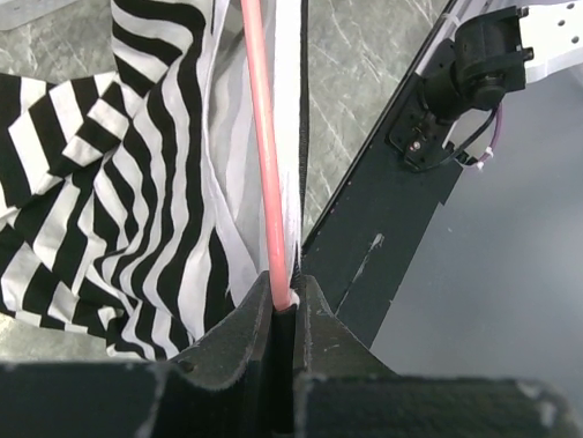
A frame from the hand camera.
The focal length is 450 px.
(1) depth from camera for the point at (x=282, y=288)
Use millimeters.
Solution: 120 millimeters
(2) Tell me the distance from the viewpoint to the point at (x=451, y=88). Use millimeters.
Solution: 518 millimeters
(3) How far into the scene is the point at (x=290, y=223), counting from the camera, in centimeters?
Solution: 13.1 centimeters
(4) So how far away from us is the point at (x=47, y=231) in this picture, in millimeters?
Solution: 373 millimeters
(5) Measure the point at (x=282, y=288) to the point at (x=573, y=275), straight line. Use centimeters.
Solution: 66.3 centimeters
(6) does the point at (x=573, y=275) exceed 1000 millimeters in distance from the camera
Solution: no
